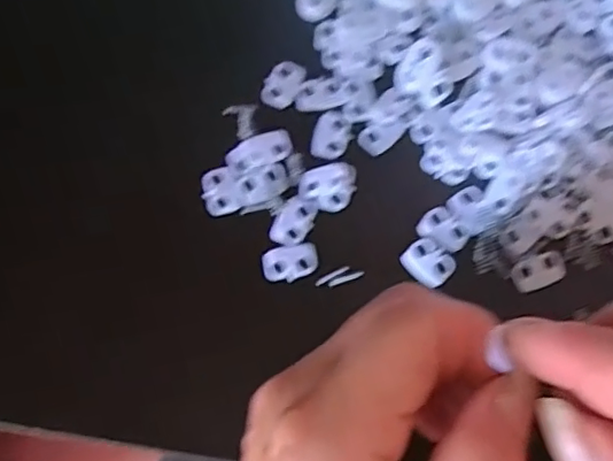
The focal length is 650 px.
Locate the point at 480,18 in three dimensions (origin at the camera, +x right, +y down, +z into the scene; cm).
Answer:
(7.4, -8.9, 27.7)

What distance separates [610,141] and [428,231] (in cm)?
8.1

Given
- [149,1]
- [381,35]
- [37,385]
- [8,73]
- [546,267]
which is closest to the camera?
[546,267]

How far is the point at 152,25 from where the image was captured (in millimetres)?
592

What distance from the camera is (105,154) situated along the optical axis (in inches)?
21.74

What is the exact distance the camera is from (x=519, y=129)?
0.26 m

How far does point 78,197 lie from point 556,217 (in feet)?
1.28

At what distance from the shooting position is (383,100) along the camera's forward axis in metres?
0.27

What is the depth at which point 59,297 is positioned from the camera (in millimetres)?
481

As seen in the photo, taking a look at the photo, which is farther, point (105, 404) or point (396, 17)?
point (105, 404)

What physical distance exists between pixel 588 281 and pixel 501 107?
77 millimetres

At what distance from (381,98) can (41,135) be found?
0.34 metres

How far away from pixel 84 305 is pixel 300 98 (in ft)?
0.97

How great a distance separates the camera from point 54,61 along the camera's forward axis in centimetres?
53.8

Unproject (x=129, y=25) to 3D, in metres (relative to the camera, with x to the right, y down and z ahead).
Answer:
(-0.151, -0.174, 0.582)

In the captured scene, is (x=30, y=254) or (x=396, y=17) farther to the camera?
(x=30, y=254)

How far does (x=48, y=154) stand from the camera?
1.697ft

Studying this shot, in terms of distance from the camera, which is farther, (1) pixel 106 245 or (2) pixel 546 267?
(1) pixel 106 245

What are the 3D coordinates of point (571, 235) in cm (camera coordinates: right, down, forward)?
(10.5, 0.2, 25.0)

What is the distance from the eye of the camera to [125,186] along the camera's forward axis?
556mm

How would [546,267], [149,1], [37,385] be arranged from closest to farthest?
[546,267], [37,385], [149,1]

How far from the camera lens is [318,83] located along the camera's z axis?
27.7 cm

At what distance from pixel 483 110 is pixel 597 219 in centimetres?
6.2
